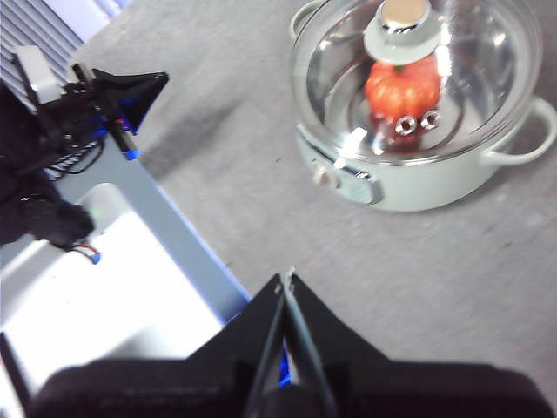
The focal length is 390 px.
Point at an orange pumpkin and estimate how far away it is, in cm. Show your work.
Location: (399, 91)
Edge pixels: (365, 93), (440, 86)
Size in the image = √((440 − 365)² + (93 − 86)²) = 75 px
Physical size ≈ 8.0 cm
Distance = focal length × physical size / size in the image = 390 × 8.0 / 75 = 41.6 cm
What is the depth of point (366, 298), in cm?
45.4
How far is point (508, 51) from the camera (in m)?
0.39
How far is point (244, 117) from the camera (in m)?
0.60
